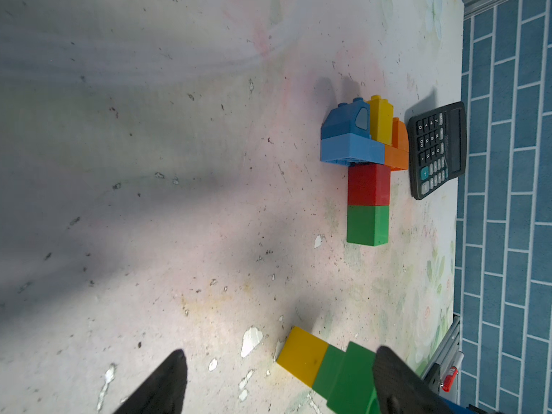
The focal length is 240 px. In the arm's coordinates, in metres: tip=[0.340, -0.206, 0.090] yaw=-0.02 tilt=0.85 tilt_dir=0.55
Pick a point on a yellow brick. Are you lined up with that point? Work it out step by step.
Yellow brick: pixel (302, 356)
Where the gripper would land, going straight down: (196, 296)
Offset right in the picture ≈ 0.076 m
Offset up in the picture ≈ -0.058 m
Picture right, in the arm's axes = (cos(yaw), sin(yaw)) = (cos(-0.02), sin(-0.02)) = (1.000, -0.020)
Picture up, in the arm's axes = (-sin(yaw), cos(yaw)) = (0.020, 1.000)
Move = offset right × picture right + offset up × picture up = 0.076 × (1.000, -0.020) + (-0.058) × (0.020, 1.000) = (0.075, -0.060) m
New position = tip + move = (0.340, -0.206) + (0.075, -0.060) = (0.415, -0.266) m
Length of the move = √(0.075² + (-0.060)²) = 0.096 m
Lined up (within 0.02 m)? 0.096 ≥ 0.02, so no
